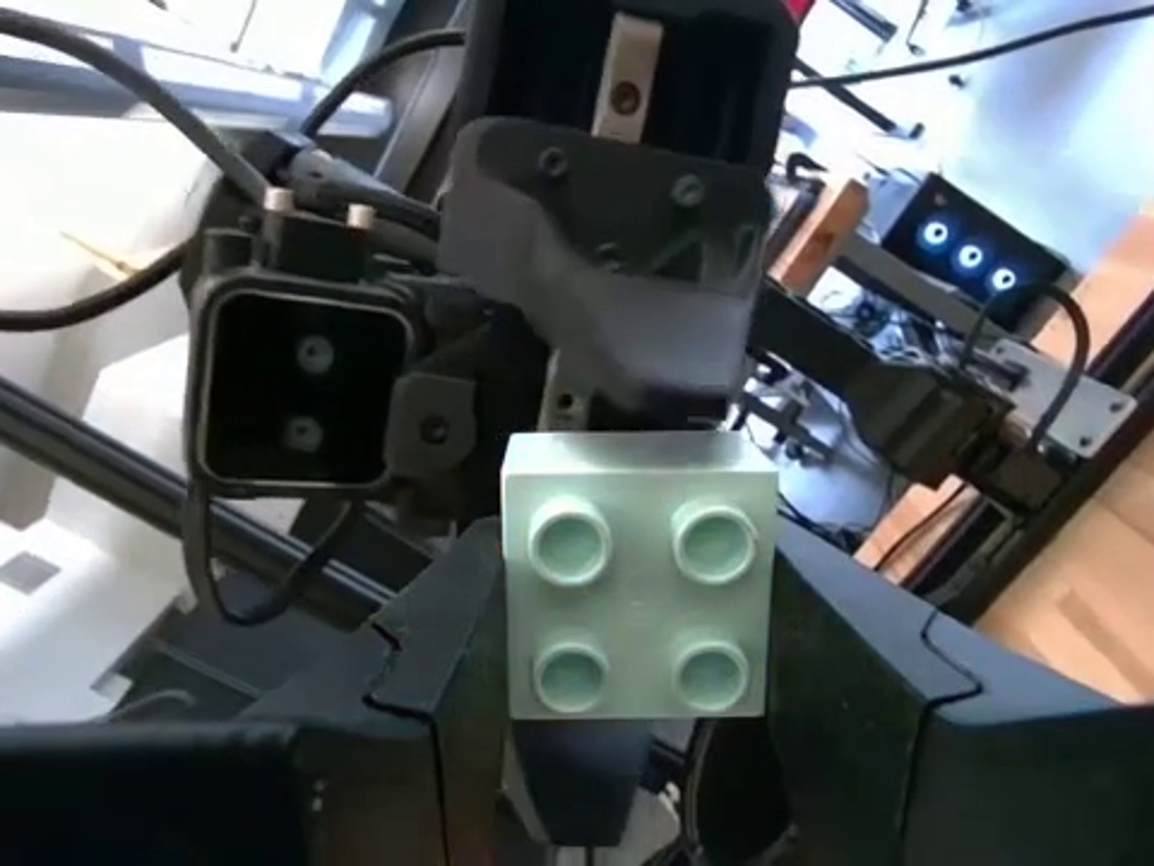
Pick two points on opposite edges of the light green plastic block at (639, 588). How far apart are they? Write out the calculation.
Actual span ≈ 3.4 cm
Edges: (639, 434), (639, 718)
Span in pixels = 718 − 434 = 284 px
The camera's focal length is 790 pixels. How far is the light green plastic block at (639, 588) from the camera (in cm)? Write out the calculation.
Distance = focal length × actual span / span in pixels = 790 × 3.4 / 284 = 9.5 cm
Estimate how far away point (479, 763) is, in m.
0.077
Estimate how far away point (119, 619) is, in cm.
386.7
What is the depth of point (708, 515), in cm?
8.7
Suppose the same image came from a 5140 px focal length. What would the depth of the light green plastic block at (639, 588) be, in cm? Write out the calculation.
Distance = focal length × actual span / span in pixels = 5140 × 3.4 / 284 = 61.5 cm
